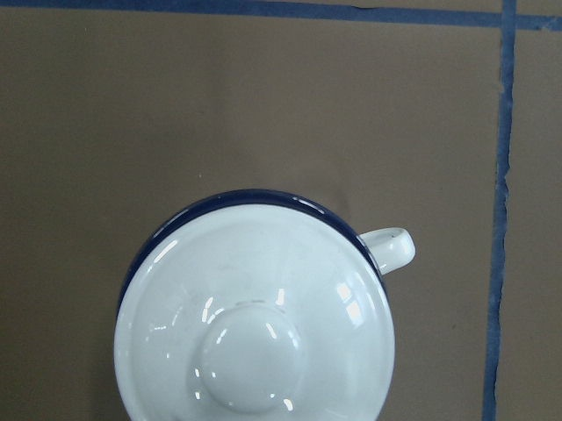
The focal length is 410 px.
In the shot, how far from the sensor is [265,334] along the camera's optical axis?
0.444ft

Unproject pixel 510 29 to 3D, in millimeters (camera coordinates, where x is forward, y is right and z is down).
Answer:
(268, 152, -121)

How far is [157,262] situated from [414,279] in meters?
0.185

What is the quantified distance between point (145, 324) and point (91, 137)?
160 millimetres

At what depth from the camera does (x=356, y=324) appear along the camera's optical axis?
0.485 feet

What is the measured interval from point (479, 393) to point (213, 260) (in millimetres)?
232

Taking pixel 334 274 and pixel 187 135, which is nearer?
pixel 334 274

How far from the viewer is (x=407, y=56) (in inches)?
10.46

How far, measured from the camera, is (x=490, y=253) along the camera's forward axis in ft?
0.899

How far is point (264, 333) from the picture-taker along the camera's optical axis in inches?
5.33

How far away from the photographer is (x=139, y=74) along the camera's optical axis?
25.9cm

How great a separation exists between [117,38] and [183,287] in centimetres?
19.0

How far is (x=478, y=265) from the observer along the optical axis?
274 millimetres

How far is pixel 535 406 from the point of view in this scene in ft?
0.917

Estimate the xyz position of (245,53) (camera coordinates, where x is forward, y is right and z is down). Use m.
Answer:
(0.261, -0.023, -0.102)

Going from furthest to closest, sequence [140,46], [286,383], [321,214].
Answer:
[140,46] → [321,214] → [286,383]

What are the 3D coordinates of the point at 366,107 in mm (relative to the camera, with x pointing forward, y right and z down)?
(266, 56, -69)

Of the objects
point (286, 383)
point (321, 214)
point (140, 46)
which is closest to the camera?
point (286, 383)

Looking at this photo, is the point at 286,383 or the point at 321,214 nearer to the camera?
the point at 286,383

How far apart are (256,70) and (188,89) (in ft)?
0.149

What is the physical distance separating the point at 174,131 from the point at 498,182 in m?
0.216

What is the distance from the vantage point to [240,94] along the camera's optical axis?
0.262 metres

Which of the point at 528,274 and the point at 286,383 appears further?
the point at 528,274
